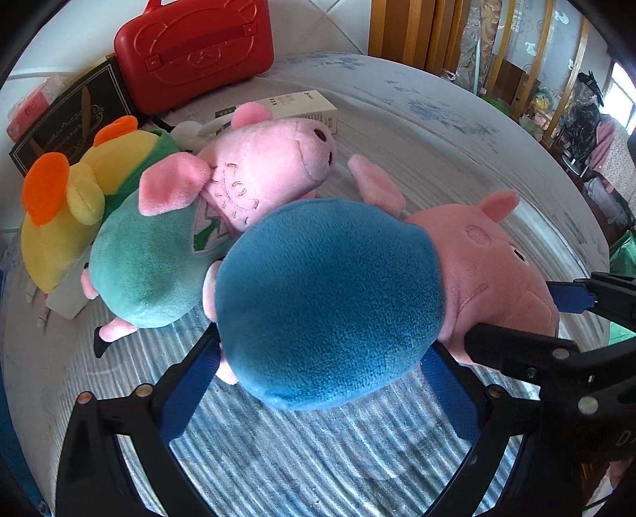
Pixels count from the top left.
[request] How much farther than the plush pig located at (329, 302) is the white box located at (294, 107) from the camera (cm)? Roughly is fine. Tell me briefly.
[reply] It's 16 cm farther away.
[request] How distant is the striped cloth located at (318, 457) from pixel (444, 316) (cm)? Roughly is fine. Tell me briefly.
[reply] Roughly 12 cm in a straight line.
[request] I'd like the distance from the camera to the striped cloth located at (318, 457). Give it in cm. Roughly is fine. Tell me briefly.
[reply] Close to 12 cm.
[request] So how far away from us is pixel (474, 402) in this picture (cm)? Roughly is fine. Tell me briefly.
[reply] 6 cm or so.
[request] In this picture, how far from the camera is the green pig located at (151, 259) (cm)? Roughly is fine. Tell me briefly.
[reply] It's about 11 cm away.
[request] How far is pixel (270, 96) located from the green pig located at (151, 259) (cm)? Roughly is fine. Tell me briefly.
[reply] Around 37 cm.
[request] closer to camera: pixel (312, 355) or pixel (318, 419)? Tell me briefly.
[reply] Pixel (312, 355), I think.
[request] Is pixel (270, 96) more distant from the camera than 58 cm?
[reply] Nope
